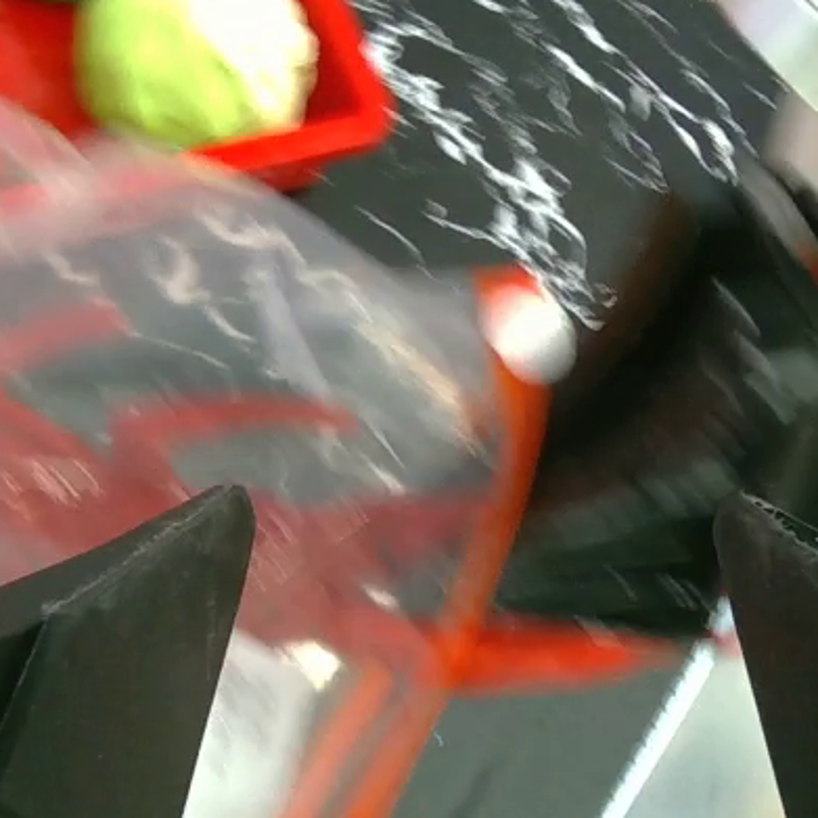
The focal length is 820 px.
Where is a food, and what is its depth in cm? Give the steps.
Position in the image: (195, 42)
Edge pixels: (78, 47), (316, 47)
Size in pixels = 316 - 78 = 238 px
Actual size ≈ 9.8 cm
Depth = focal length * actual size / size in pixels = 820 * 9.8 / 238 = 33.8 cm
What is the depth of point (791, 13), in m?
0.113
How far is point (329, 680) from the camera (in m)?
0.216
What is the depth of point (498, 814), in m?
0.400
